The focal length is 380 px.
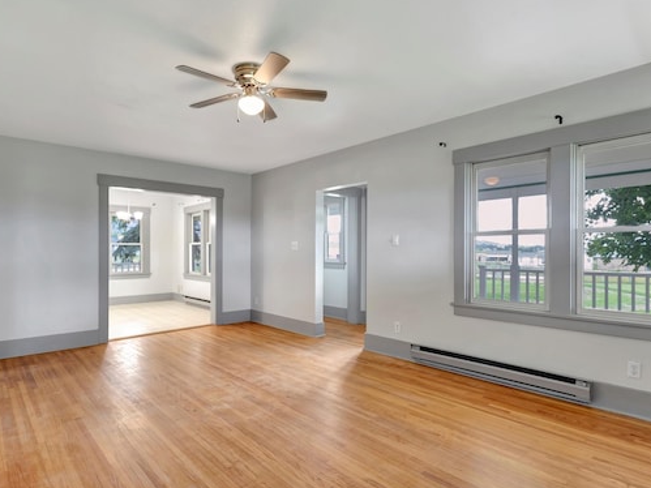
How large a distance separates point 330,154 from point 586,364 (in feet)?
12.6

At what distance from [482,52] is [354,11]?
3.49ft

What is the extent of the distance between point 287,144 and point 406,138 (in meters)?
1.52

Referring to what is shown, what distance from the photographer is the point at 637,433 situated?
2.67m

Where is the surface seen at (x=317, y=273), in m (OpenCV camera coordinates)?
(-0.12, 0.44, 5.62)

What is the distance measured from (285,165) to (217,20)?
3.88 metres

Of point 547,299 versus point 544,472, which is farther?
point 547,299

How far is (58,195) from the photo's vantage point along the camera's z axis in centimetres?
480

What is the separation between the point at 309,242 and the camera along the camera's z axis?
18.7 feet

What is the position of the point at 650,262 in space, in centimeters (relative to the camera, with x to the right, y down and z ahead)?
(254, 15, 301)

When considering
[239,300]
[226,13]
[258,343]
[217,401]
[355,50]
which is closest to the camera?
[226,13]

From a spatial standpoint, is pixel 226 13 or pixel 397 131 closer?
pixel 226 13

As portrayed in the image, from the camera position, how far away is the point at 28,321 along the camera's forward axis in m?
4.55

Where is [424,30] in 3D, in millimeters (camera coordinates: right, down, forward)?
(625, -1351, 2418)

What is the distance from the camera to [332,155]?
5.41 m

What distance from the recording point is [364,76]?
3037mm

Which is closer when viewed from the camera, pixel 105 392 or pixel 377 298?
pixel 105 392

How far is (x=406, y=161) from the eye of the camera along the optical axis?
446 centimetres

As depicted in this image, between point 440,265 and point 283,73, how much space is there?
2497 mm

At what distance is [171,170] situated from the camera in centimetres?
581

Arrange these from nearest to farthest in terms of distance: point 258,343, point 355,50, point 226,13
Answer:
point 226,13 → point 355,50 → point 258,343

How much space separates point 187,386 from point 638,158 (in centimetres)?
437

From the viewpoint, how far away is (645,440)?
2.58m
